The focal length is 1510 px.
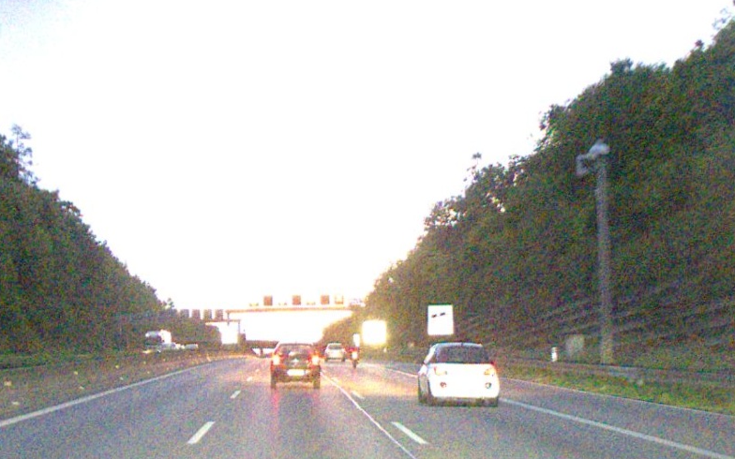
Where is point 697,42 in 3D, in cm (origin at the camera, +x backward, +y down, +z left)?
(-8096, -935, -1736)

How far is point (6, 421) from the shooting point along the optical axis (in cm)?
2747

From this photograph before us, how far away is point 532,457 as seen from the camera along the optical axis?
64.4ft

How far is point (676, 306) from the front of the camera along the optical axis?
57113 mm

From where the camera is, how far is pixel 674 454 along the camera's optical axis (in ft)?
67.1

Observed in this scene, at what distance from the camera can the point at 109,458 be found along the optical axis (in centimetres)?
1920

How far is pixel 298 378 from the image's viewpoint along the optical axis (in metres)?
46.5

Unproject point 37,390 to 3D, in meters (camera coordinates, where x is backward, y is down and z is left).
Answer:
(-34.72, 3.55, 7.65)

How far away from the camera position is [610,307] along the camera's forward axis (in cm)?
6780

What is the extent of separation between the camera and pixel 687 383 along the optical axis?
144ft

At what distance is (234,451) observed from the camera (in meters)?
20.2

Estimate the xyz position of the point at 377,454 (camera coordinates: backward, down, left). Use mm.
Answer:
(-19988, 2861, -134)
